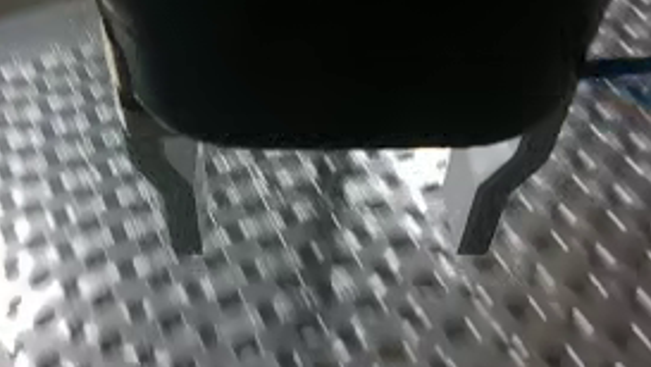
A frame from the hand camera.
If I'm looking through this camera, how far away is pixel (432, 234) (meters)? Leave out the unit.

0.244

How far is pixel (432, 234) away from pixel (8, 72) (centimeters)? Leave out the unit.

23.6

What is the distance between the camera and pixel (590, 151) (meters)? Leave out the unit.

0.264

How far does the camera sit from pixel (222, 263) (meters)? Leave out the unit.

0.245

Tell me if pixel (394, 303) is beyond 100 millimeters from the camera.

Yes

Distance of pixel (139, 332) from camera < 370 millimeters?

Yes

